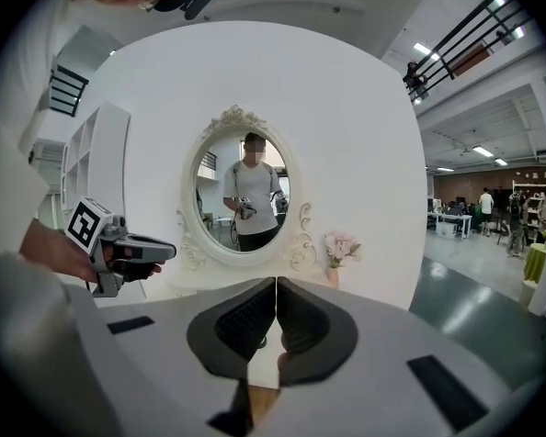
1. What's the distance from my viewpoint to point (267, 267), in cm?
Approximately 60.6 centimeters.
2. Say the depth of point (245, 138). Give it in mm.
Approximately 563 millimeters.
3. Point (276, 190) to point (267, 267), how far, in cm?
Approximately 34.3 centimeters.
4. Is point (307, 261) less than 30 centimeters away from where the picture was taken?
No.
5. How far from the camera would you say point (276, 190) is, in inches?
Approximately 23.0 inches.
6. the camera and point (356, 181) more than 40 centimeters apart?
Yes.
